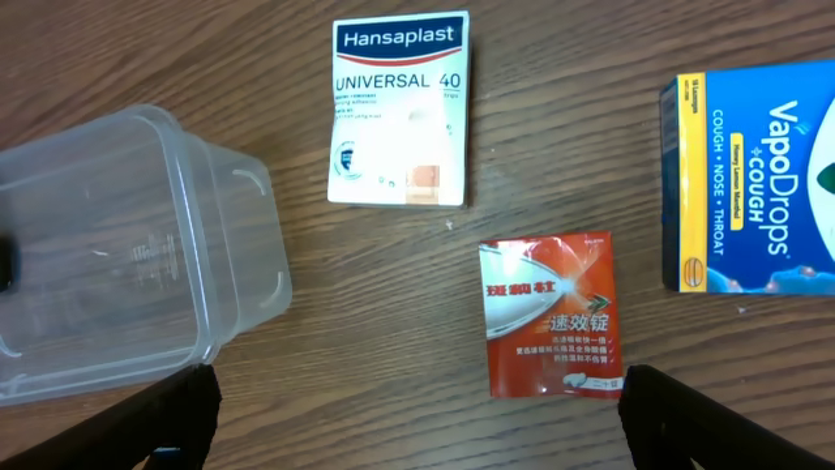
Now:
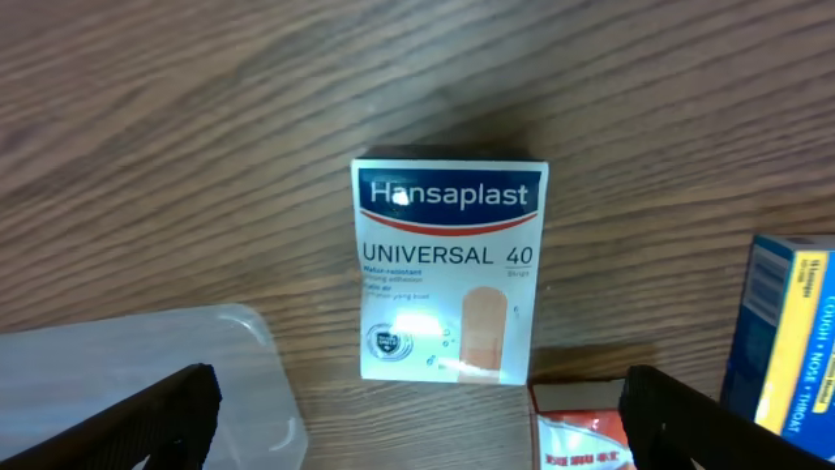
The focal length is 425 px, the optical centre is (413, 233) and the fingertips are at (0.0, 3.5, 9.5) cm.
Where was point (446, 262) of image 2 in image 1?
[394, 86]
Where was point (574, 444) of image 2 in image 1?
[511, 271]
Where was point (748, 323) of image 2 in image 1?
[666, 164]
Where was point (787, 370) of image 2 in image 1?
[695, 185]
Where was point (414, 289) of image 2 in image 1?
[370, 109]
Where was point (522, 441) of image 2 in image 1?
[477, 313]
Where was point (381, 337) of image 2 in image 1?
[344, 155]
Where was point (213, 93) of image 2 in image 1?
[257, 16]
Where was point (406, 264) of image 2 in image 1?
[365, 89]
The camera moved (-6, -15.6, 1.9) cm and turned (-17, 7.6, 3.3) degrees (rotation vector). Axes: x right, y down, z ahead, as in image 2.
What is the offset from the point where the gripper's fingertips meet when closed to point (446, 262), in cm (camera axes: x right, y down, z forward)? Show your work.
Same point in image 1: (394, 86)
Lens distortion: small
Corrected for the turn = (394, 86) rotated by (17, -7.6, -3.3) degrees = (314, -78)
Shift in y = -78 - 262 = -340 px
Pixels from centre = -78 - 233 = -311 px
Depth = (focal length · move down - pixels from centre · move ahead) / shift = (425 · (-15.6) - (-311) · 1.9) / (-340) = (-6630 - (-590.9)) / (-340) = -6039.1 / (-340) = 17.8 cm
Right of the camera = (x - centre x) · depth / focal length = (446 - 413) · 17.8 / 425 = 1.4 cm
Down from the camera = (y - centre y) · depth / focal length = (262 - 233) · 17.8 / 425 = 1.2 cm
Offset = (right, down, depth) - fingertips = (1.4, 1.2, 17.8) - (0.0, 3.5, 9.5) = (1.4, -2.3, 8.3) cm
Would closing now pinch that exact spot? no
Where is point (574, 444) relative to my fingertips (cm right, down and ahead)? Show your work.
Same point in image 1: (511, 271)
Lens distortion: small
Corrected for the turn = (511, 271) rotated by (17, -7.6, -3.3) degrees = (452, 140)
Shift in y = 140 - 444 = -304 px
Pixels from centre = 140 - 233 = -93 px
Depth = (focal length · move down - pixels from centre · move ahead) / shift = (425 · (-15.6) - (-93) · 1.9) / (-304) = (-6630 - (-176.7)) / (-304) = -6453.3 / (-304) = 21.2 cm
Right of the camera ≈ 8.1 cm
Down from the camera ≈ 10.7 cm
Offset = (right, down, depth) - fingertips = (8.1, 10.7, 21.2) - (0.0, 3.5, 9.5) = (8.1, 7.2, 11.7) cm
Would closing now pinch that exact spot? no
